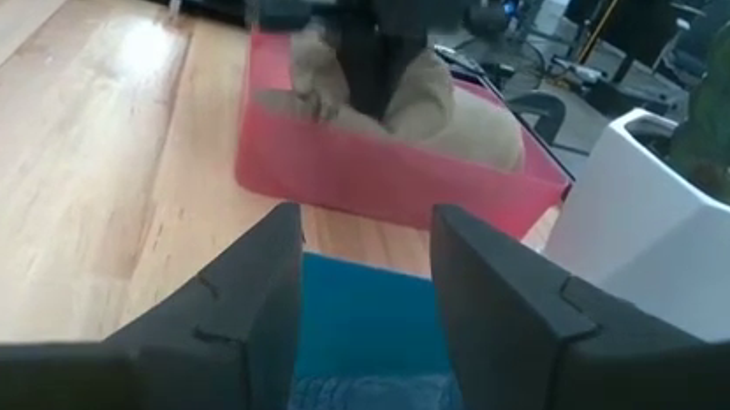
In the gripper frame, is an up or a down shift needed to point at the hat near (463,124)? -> Move the gripper down.
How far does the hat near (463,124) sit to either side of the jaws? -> Roughly 10.2 centimetres to the right.
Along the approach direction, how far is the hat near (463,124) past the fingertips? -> 32.6 centimetres ahead.
